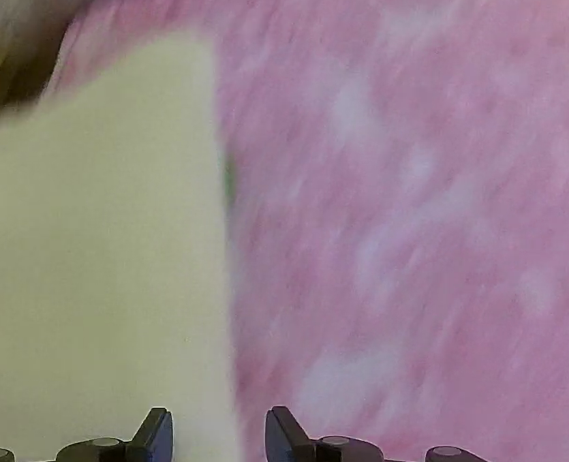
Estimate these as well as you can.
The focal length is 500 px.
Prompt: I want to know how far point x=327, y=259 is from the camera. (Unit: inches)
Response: 11.6 in

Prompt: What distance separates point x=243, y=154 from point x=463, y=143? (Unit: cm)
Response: 15.1 cm

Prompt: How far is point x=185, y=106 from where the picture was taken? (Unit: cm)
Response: 27.4 cm

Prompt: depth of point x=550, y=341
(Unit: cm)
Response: 24.5 cm

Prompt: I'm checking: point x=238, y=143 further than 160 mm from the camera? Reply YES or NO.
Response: YES

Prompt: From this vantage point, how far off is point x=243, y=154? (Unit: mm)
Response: 351 mm

